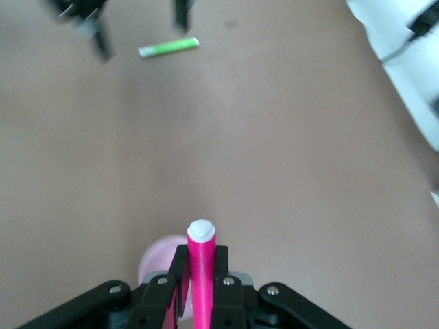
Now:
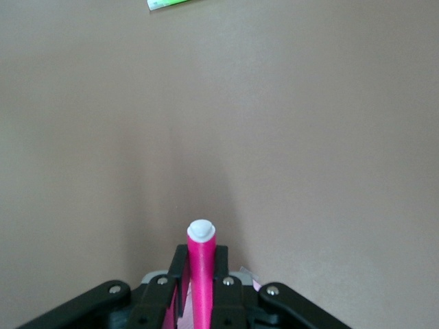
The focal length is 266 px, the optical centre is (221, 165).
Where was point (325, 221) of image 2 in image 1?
[256, 215]
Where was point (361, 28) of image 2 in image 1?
[293, 81]
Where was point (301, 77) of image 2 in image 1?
[248, 114]
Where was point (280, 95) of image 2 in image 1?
[232, 127]
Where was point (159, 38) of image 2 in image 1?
[147, 79]
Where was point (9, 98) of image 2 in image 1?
[29, 119]
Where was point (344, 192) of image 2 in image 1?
[270, 196]
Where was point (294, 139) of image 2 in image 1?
[240, 158]
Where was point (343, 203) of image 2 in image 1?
[269, 203]
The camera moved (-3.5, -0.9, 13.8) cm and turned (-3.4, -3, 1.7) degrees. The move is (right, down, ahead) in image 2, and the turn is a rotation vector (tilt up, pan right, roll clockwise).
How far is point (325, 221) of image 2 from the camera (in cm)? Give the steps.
In image 1: (256, 215)
Lens distortion: small
Corrected for the turn = (256, 215) rotated by (3.4, 3, -1.7) degrees = (271, 198)
Disparity in x = 271 - 325 = -54 px
Pixels from centre = 271 - 221 = 50 px
Depth = (focal length * move right - pixels from centre * move ahead) / disparity = (266 * (-3.5) - 50 * 13.8) / (-54) = (-931 - 690) / (-54) = -1621 / (-54) = 30.0 cm
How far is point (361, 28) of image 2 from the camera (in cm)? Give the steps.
In image 1: (293, 81)
Lens distortion: small
Corrected for the turn = (293, 81) rotated by (3.4, 3, -1.7) degrees = (307, 59)
Disparity in x = 307 - 361 = -54 px
Pixels from centre = 307 - 221 = 86 px
Depth = (focal length * move right - pixels from centre * move ahead) / disparity = (266 * (-3.5) - 86 * 13.8) / (-54) = (-931 - 1186.8) / (-54) = -2117.8 / (-54) = 39.2 cm
